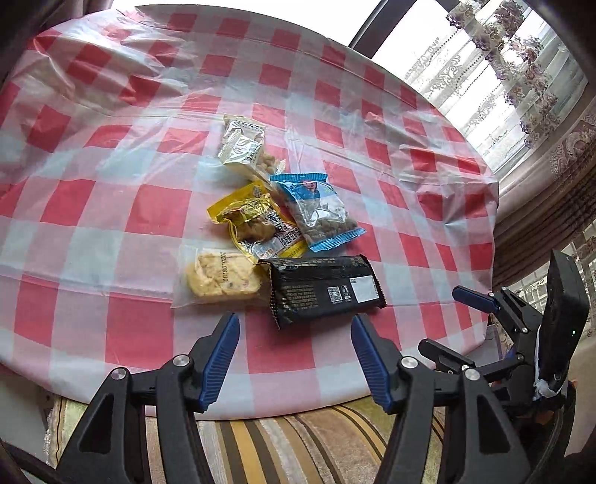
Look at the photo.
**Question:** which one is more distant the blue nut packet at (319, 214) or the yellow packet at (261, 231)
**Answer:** the blue nut packet

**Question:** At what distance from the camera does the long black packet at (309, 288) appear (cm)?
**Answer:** around 18.2 centimeters

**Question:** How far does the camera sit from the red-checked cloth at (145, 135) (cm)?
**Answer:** around 21.2 centimeters

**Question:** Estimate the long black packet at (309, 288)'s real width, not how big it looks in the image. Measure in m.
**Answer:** around 0.051 meters

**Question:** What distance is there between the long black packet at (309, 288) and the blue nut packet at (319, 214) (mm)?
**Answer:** around 86 millimeters

